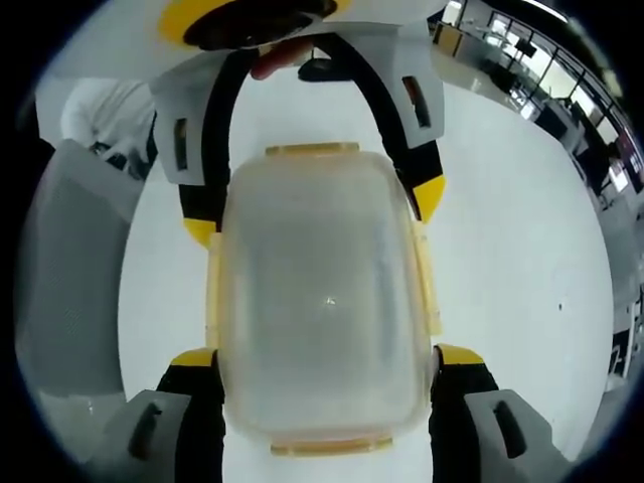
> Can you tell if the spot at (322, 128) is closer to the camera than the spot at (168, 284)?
nope
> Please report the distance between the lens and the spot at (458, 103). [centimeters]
approx. 29.0 centimetres
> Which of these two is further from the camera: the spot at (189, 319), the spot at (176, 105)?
the spot at (189, 319)
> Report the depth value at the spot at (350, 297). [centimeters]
approx. 13.6 centimetres
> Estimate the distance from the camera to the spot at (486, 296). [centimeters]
approx. 16.9 centimetres
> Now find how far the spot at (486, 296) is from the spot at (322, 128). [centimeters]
approx. 26.9 centimetres
